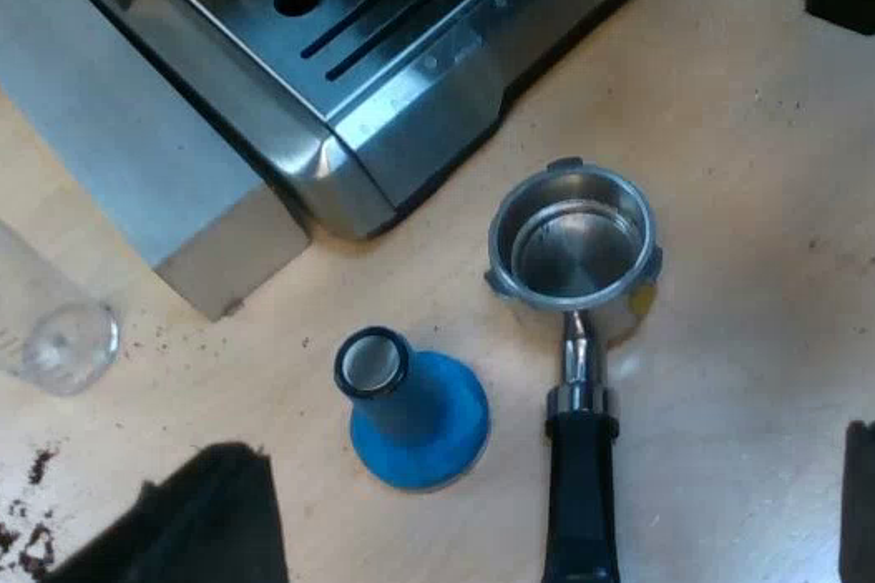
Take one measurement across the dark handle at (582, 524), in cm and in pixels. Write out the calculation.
Real span ≈ 2.1 cm
Endpoints: (548, 524), (613, 524)
Span in pixels = 613 - 548 = 65 px
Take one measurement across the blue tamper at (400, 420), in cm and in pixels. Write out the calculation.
Real span ≈ 4.8 cm
Endpoints: (375, 474), (432, 352)
Span in pixels = sqrt((432 - 375)^2 + (474 - 352)^2) = 135 px
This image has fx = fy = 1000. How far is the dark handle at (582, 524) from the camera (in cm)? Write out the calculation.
Depth = focal length * real span / span in pixels = 1000 * 2.1 / 65 = 32.3 cm
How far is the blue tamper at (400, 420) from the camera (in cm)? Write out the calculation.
Depth = focal length * real span / span in pixels = 1000 * 4.8 / 135 = 35.6 cm
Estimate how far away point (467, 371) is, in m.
0.37
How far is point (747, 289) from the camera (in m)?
0.38
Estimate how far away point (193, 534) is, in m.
0.10
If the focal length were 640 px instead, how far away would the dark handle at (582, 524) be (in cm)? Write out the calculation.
Depth = focal length * real span / span in pixels = 640 * 2.1 / 65 = 20.7 cm
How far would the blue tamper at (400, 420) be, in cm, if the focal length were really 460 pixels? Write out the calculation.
Depth = focal length * real span / span in pixels = 460 * 4.8 / 135 = 16.4 cm
